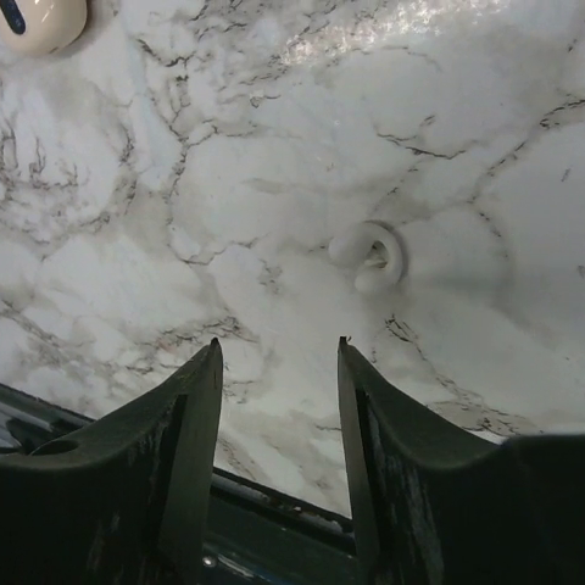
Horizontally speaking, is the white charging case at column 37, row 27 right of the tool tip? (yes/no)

no

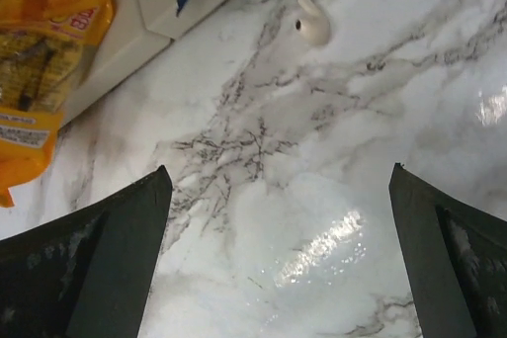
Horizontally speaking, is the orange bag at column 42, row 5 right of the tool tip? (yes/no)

no

